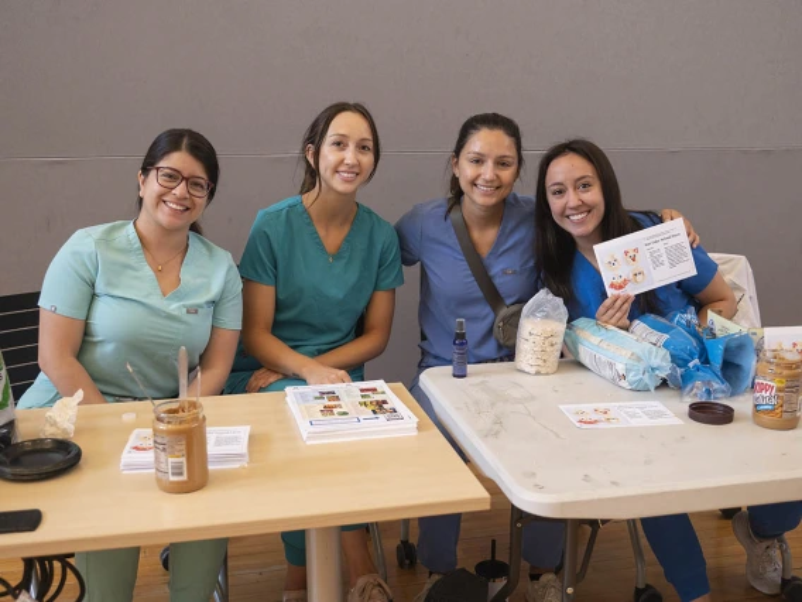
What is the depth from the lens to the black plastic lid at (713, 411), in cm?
162.8
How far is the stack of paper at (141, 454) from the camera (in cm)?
138.2
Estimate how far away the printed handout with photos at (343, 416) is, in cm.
160.0
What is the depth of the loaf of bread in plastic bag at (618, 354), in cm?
188.4
